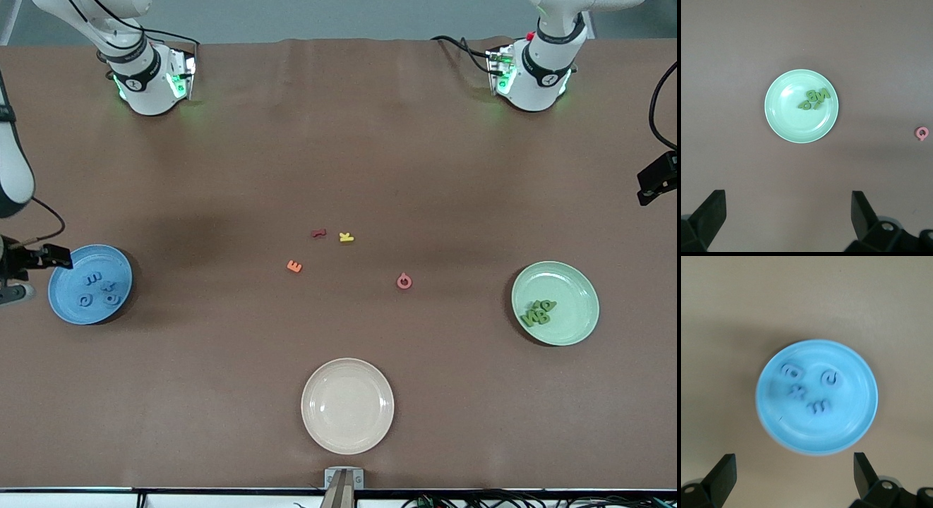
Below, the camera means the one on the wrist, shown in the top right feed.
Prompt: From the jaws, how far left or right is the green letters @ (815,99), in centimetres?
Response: right 4.6 cm

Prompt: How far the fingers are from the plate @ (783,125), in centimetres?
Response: 44.3 cm

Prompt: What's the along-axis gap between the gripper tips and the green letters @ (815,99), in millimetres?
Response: 431 mm

